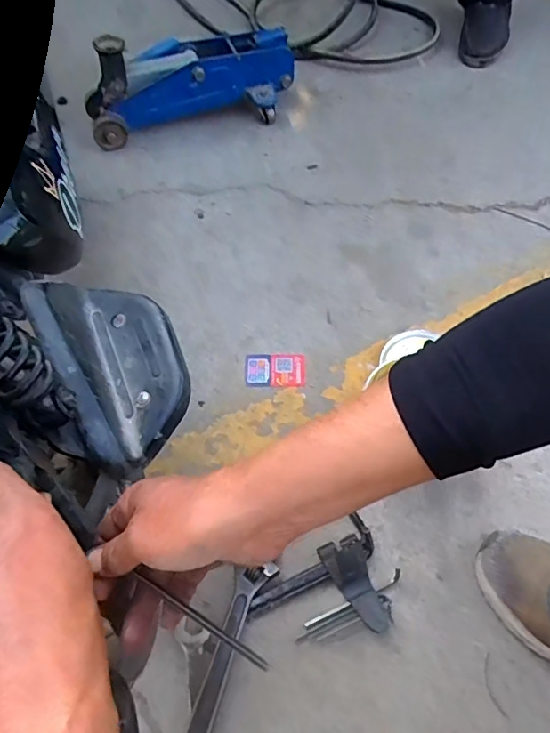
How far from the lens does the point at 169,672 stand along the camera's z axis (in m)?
0.538

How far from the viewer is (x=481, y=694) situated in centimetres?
52.8

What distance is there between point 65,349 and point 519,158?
0.934 meters

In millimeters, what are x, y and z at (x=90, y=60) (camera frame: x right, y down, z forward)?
(-394, -652, 1102)

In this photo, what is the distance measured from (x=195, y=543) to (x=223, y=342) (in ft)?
1.668

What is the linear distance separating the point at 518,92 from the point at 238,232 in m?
0.683

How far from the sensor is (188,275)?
2.721 feet

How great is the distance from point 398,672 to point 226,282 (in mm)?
570

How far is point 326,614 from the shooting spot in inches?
22.47

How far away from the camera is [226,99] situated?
982 millimetres

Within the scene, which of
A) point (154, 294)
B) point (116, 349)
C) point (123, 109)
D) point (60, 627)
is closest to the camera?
point (60, 627)

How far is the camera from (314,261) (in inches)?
32.91

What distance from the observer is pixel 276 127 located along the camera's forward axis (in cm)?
100.1

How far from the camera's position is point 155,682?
537 millimetres

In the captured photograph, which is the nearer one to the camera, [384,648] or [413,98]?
[384,648]

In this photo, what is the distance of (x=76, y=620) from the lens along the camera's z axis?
22.3 centimetres

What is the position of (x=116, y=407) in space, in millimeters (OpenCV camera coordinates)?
(-134, 35, 435)

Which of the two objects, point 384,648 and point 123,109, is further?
point 123,109

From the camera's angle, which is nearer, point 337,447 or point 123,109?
point 337,447

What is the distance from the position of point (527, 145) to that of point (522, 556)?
82.2 centimetres

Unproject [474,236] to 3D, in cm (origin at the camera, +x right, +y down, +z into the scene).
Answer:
(33.5, -21.9, 86.7)

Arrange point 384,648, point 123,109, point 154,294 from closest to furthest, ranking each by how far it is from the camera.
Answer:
point 384,648
point 154,294
point 123,109

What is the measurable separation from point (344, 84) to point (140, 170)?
0.460 m
